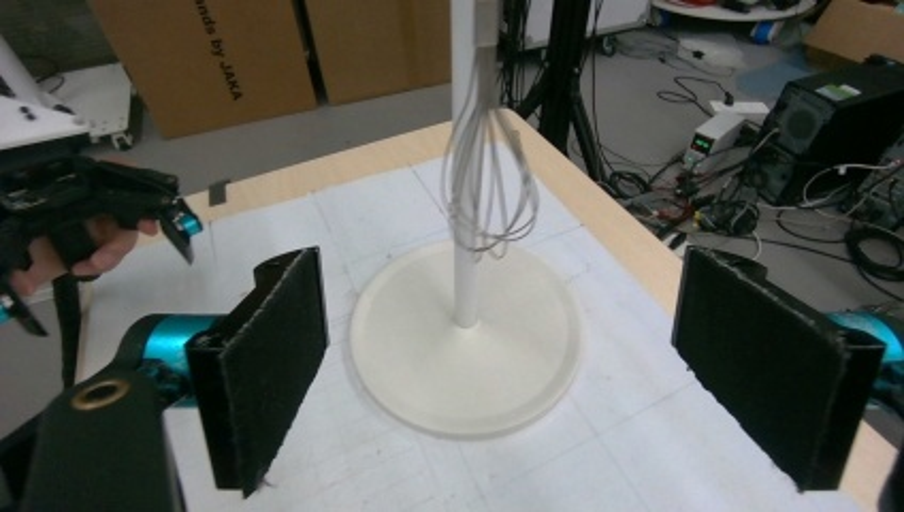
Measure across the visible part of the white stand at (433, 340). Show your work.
Physical size ≈ 19.8 cm
Endpoints: (352, 340), (580, 340)
Apparent size = 580 - 352 = 228 px
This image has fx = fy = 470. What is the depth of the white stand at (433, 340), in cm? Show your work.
Distance = focal length · physical size / apparent size = 470 · 19.8 / 228 = 40.8 cm
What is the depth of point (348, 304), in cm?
45.0
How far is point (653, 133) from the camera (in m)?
1.797
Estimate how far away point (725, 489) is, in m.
0.323
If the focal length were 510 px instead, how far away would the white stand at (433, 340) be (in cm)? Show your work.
Distance = focal length · physical size / apparent size = 510 · 19.8 / 228 = 44.3 cm
